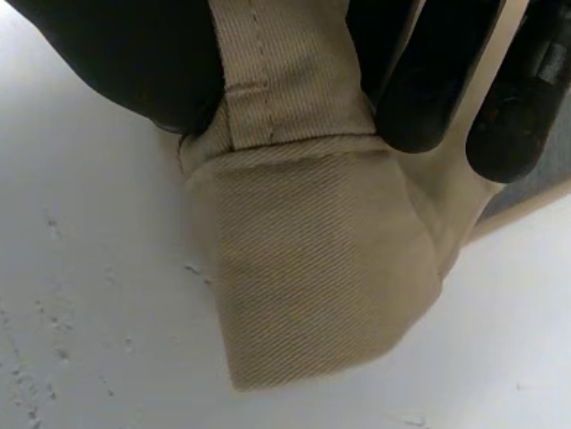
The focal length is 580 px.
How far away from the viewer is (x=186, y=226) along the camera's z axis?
0.132 meters

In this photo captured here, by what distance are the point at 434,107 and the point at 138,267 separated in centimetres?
7.0

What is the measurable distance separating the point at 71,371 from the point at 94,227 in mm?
29

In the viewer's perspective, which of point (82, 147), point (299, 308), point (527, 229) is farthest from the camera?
point (527, 229)

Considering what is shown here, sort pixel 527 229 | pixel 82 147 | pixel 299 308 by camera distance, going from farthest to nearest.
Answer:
1. pixel 527 229
2. pixel 82 147
3. pixel 299 308

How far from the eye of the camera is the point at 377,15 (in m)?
0.126

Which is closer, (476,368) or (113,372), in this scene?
(113,372)

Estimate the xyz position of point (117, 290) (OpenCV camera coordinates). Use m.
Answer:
(-0.035, 0.016, 0.125)

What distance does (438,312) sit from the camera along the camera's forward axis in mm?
151

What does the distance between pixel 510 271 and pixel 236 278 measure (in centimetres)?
9.4

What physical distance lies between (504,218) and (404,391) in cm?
6.2

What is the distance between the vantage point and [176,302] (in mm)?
128

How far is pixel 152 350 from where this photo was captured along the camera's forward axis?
124mm

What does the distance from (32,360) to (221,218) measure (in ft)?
0.159

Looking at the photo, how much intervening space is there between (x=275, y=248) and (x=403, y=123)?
0.115 feet

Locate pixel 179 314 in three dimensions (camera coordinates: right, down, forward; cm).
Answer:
(-2.2, 2.1, 12.8)

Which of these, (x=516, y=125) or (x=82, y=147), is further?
(x=82, y=147)

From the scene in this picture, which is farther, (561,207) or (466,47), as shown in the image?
(561,207)

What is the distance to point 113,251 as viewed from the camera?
0.126 metres

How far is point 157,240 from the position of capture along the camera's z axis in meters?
0.129

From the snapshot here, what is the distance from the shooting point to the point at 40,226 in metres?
0.123

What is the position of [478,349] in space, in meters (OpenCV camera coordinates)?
(0.051, 0.035, 0.152)

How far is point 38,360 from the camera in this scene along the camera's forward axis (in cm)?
11.7
